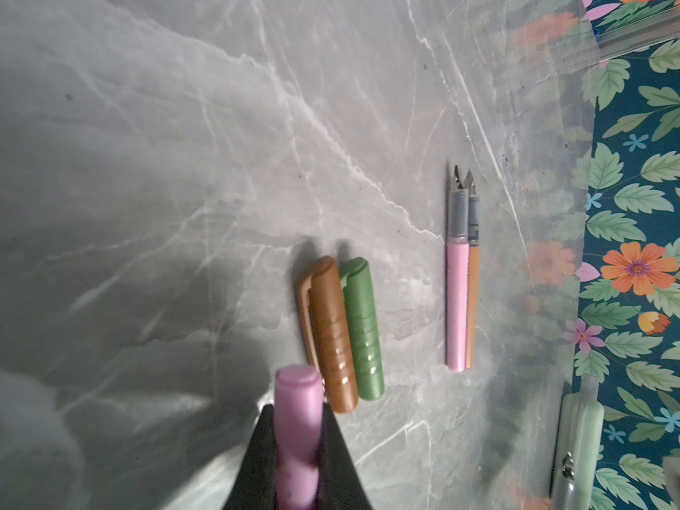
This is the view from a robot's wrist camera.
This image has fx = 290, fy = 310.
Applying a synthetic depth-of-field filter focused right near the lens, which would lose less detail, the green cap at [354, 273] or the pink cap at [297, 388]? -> the pink cap
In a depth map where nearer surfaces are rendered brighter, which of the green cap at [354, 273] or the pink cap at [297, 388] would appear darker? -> the green cap
